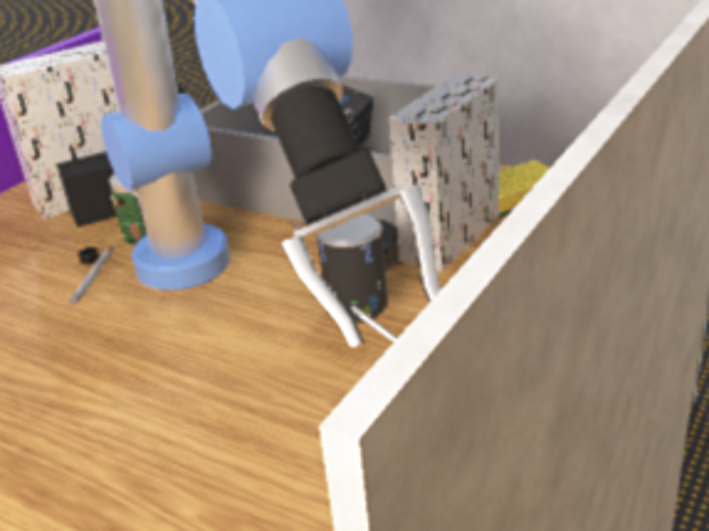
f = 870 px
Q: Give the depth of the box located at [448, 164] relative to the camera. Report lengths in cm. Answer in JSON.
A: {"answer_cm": 103.6}
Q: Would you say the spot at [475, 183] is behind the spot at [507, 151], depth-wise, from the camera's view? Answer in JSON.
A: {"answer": false}
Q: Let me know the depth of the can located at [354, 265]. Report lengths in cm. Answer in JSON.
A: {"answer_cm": 96.1}
